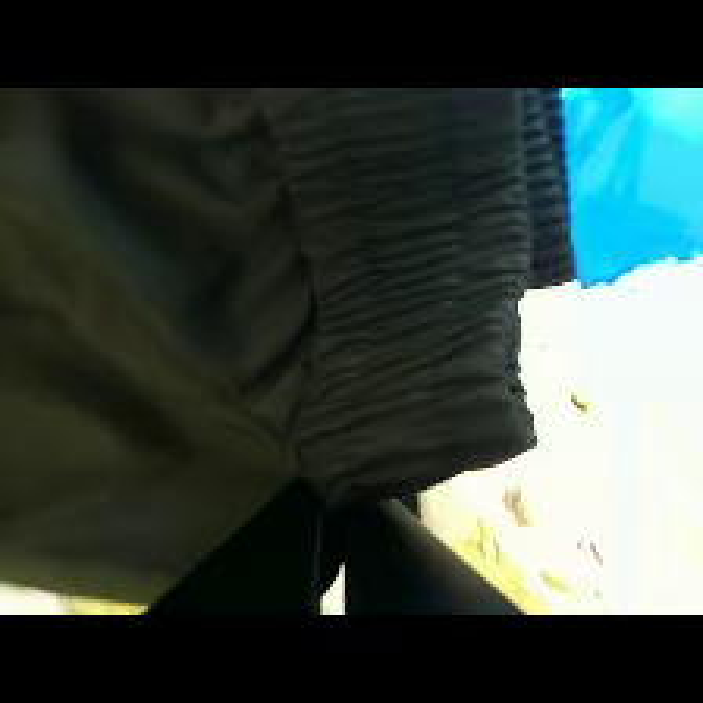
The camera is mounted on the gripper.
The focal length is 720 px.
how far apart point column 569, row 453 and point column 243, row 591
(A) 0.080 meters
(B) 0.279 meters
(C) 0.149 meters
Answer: C
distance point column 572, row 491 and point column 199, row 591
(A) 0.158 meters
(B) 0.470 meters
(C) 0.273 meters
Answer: A
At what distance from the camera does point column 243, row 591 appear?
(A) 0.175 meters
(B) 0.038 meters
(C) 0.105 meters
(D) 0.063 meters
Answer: C
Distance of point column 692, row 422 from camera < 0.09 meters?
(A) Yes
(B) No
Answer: B
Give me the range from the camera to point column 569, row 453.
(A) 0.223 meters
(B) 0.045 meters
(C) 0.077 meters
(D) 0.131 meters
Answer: A
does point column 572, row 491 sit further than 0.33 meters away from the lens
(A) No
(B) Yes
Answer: A
